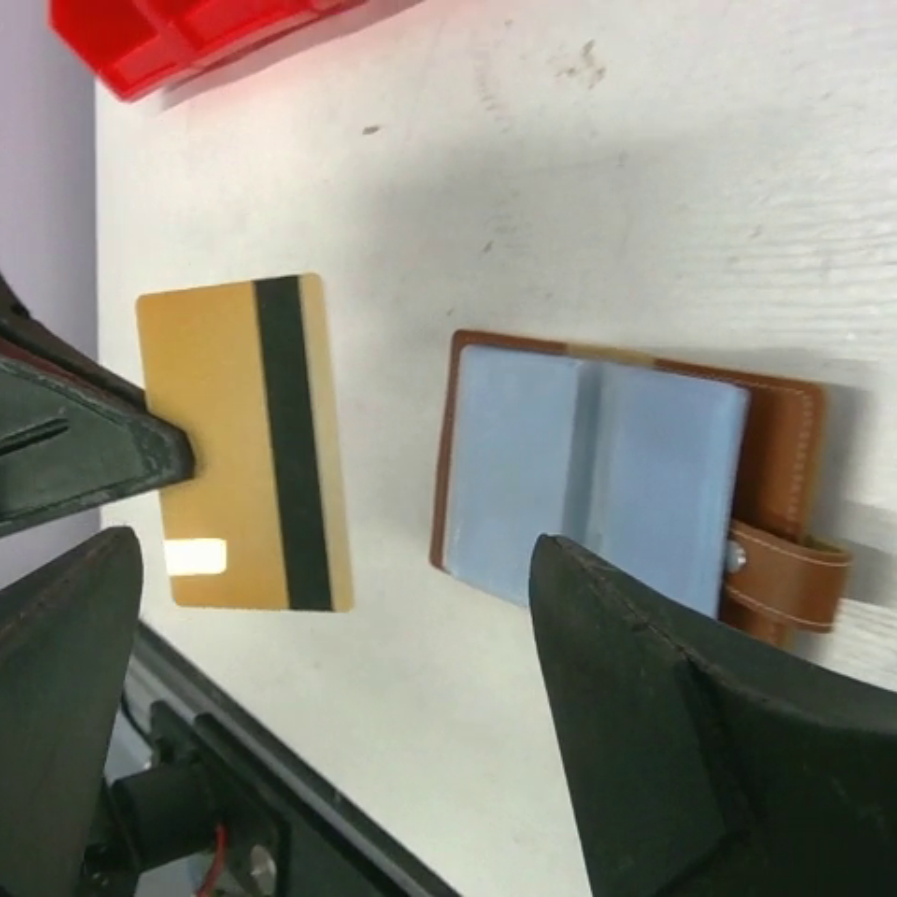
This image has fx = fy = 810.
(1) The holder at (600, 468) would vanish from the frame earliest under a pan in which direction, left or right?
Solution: left
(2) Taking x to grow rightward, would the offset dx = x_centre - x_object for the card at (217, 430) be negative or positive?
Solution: positive
